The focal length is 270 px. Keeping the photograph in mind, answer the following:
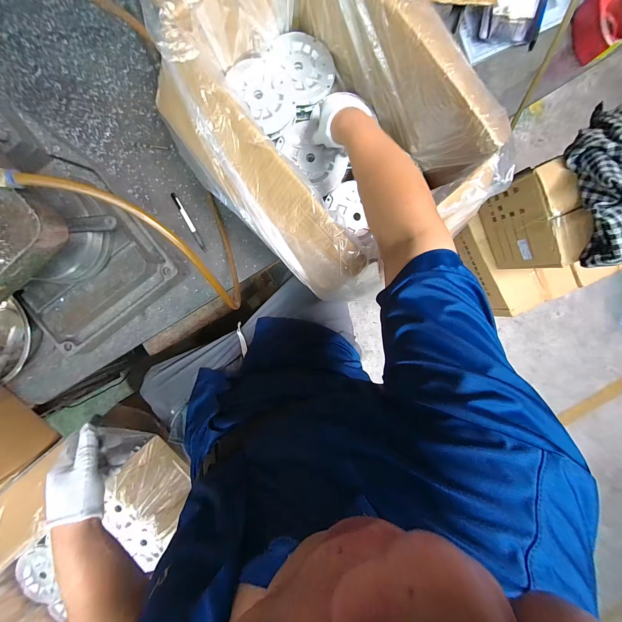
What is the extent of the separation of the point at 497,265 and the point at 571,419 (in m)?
1.115

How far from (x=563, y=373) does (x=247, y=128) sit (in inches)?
67.71

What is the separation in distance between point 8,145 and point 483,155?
2.651ft

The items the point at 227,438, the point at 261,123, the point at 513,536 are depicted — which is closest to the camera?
the point at 513,536

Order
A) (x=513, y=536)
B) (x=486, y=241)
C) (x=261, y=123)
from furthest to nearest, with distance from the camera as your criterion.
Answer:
(x=486, y=241), (x=261, y=123), (x=513, y=536)

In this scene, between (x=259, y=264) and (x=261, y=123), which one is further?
(x=259, y=264)

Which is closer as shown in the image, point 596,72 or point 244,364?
point 244,364

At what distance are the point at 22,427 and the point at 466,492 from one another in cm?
88.1

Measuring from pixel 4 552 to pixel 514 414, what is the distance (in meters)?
0.929

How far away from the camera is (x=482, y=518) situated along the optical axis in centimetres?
14.9

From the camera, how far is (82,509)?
34.0cm

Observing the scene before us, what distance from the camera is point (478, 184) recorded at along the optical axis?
39.4cm

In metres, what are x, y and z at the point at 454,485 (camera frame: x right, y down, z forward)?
(0.087, 0.106, 0.160)

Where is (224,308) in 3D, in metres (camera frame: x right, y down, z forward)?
(-0.328, -0.011, 1.003)

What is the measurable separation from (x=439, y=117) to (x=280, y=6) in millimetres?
332

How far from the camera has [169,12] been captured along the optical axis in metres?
0.345

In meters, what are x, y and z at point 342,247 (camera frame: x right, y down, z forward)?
(0.047, -0.093, 0.391)

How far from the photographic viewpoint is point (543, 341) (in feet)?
4.252

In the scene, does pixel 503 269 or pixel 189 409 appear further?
pixel 503 269

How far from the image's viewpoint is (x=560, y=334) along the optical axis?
1.289 m

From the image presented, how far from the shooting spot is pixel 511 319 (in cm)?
128.1

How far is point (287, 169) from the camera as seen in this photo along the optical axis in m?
0.377

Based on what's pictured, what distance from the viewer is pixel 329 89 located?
1.662 feet
